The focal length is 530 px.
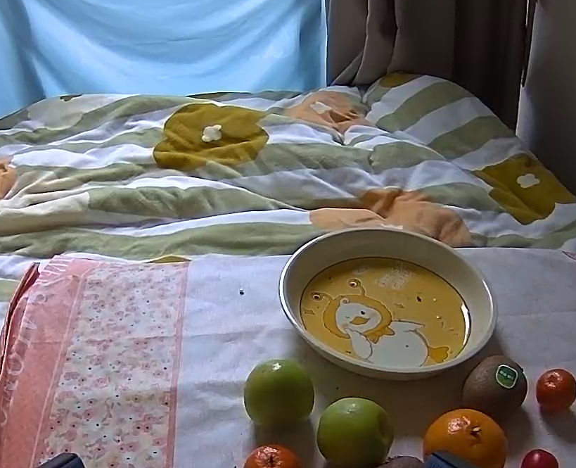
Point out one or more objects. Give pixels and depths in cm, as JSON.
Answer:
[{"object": "empty cream bowl", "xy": [387, 305], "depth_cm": 48.8}, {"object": "blue sheet", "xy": [136, 5], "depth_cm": 150.0}, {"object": "pink-and-white cloth", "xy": [122, 385], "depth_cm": 41.2}]

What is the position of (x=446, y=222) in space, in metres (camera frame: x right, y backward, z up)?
(0.284, -0.916, 0.028)

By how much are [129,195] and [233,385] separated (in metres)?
0.656

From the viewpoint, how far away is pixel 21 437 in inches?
14.21

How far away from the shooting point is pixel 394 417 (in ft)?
1.274

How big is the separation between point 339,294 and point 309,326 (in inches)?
2.09

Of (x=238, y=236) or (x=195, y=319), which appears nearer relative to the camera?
(x=195, y=319)

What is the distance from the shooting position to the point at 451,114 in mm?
1237

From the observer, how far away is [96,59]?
5.121 feet

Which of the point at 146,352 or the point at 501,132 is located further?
the point at 501,132

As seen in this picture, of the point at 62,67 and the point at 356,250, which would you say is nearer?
the point at 356,250

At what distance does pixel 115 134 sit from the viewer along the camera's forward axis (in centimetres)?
122.2

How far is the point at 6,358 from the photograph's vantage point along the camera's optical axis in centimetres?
41.7

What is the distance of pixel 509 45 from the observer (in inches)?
56.39

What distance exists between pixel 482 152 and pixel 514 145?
8.4 cm

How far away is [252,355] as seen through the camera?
443 millimetres

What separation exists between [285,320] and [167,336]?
0.358ft

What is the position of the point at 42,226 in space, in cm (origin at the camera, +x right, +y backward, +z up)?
(-47.1, -94.2, 3.0)
